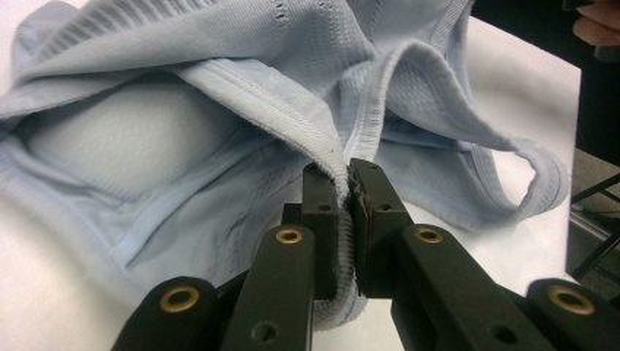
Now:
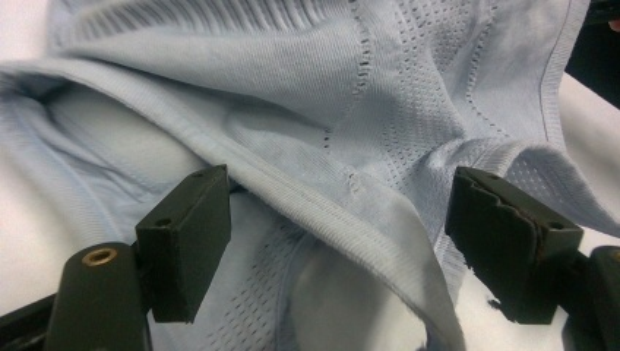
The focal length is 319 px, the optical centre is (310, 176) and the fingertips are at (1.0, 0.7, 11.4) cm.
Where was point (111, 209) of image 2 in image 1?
[97, 221]
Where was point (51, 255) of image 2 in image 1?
[59, 282]
